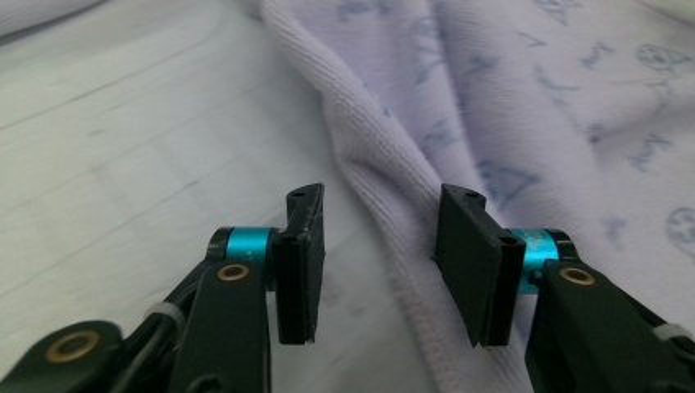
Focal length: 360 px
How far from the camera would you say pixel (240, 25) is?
159 mm.
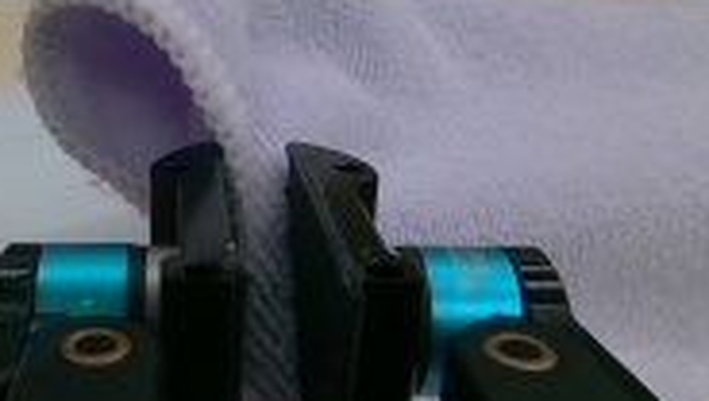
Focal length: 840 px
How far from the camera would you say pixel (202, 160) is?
100 mm.
